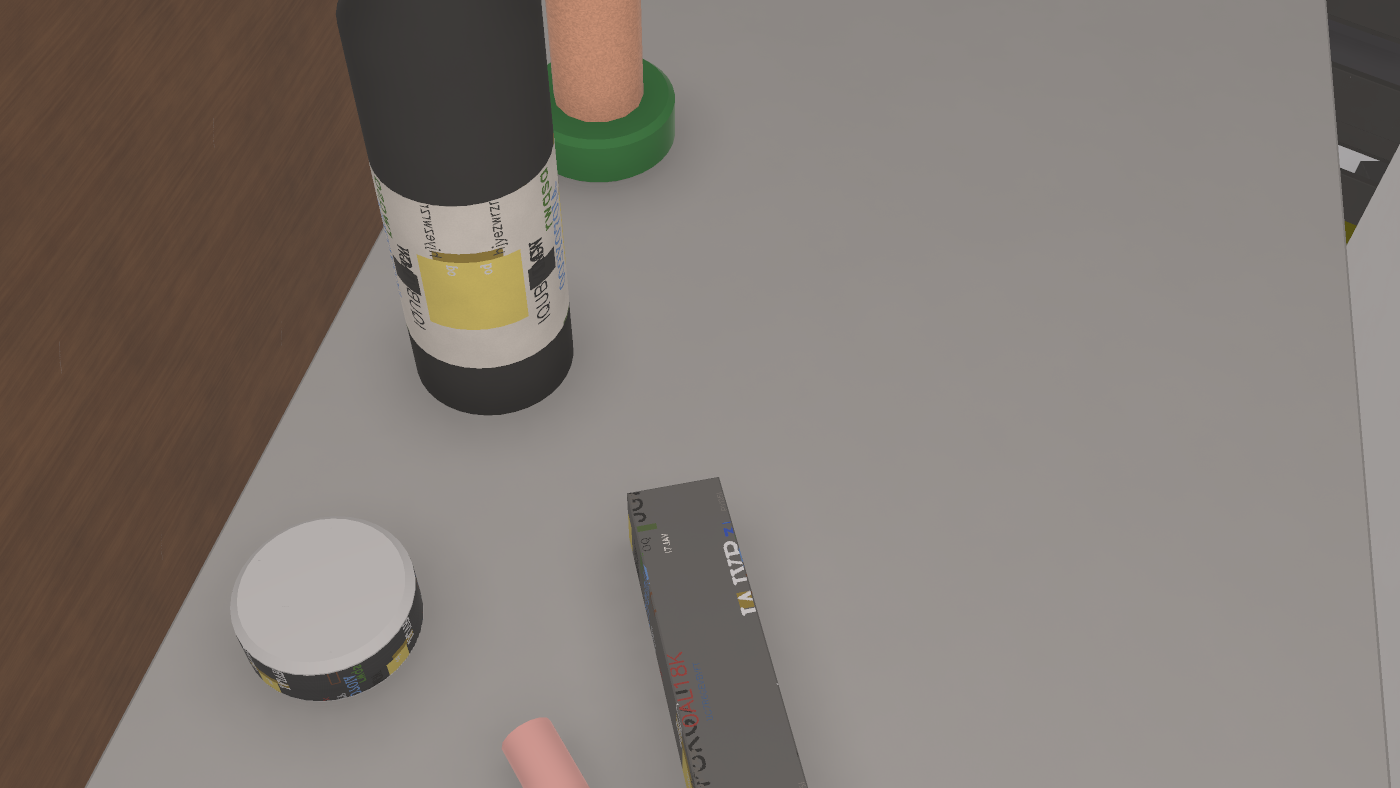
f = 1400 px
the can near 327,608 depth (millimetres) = 642
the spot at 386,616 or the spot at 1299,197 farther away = spot at 1299,197
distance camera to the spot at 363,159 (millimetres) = 1459
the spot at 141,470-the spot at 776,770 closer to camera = spot at 776,770
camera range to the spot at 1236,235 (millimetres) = 850
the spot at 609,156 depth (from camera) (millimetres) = 852
